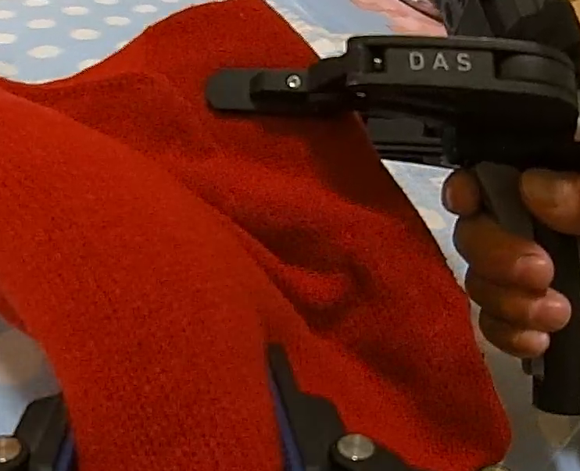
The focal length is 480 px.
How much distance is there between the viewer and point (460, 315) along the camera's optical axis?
151mm

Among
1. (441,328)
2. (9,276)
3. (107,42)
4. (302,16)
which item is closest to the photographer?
(9,276)

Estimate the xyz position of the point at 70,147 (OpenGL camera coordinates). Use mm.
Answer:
(-56, 23, -112)

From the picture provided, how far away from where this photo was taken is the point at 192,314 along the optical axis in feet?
0.31

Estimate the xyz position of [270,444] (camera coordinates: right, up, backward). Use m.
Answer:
(-0.002, -0.039, -0.083)

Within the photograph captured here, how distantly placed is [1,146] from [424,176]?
1.083 feet

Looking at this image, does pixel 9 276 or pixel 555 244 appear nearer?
pixel 9 276

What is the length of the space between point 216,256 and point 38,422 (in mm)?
54

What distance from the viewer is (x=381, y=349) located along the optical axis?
0.504 ft

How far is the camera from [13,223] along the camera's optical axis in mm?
97

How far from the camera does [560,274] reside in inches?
5.95

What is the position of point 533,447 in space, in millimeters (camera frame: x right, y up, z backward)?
(133, -106, -209)

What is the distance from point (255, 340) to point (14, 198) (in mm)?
66

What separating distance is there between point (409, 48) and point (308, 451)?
0.10 m

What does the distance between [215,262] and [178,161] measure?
0.06 m

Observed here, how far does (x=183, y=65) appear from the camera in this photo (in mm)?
161

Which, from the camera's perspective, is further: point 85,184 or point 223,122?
point 223,122

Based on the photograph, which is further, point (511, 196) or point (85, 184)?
point (511, 196)

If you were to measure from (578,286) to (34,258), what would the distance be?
0.17m

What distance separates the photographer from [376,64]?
122 millimetres

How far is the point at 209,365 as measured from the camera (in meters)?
0.09

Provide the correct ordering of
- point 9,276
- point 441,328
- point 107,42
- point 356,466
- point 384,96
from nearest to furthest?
point 356,466, point 9,276, point 384,96, point 441,328, point 107,42

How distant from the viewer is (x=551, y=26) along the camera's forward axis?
12.8 cm
